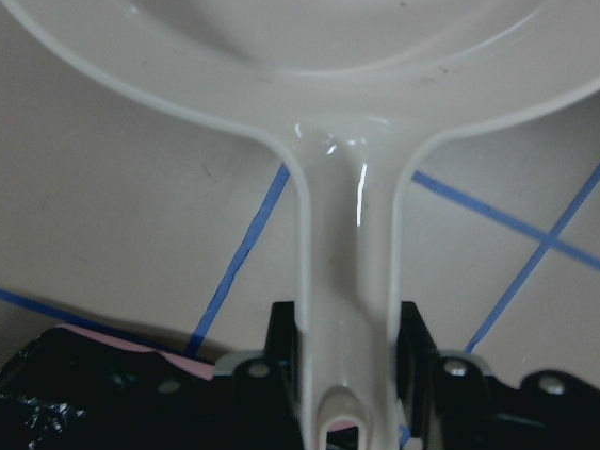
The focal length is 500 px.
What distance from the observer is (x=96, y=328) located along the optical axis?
42.8cm

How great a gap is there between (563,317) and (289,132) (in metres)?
0.419

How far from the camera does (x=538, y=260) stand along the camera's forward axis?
1.437 feet

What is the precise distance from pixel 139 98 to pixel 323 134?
0.173 ft

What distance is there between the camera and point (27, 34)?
1.116 ft

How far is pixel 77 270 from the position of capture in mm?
408

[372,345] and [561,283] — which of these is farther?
[561,283]

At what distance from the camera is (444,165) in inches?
15.69

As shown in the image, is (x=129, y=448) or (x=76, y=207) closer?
(x=129, y=448)

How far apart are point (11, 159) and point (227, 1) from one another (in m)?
0.272

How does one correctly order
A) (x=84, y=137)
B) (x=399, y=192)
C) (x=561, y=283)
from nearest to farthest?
(x=399, y=192)
(x=84, y=137)
(x=561, y=283)

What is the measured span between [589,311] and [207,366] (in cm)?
35.6

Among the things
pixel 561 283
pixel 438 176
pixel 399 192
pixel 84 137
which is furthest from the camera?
pixel 561 283

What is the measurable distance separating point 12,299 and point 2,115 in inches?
5.98

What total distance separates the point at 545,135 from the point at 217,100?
334 mm

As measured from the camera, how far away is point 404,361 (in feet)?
0.425

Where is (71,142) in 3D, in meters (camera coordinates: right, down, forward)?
(-0.168, -0.061, 0.369)

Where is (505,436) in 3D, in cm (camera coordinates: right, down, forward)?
(3.7, 3.8, 8.8)

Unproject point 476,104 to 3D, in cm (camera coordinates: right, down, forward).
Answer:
(5.3, -3.6, 14.9)

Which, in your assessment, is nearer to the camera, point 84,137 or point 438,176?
point 84,137

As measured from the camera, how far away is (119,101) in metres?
0.362

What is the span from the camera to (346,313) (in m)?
0.148

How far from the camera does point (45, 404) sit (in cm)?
35.5
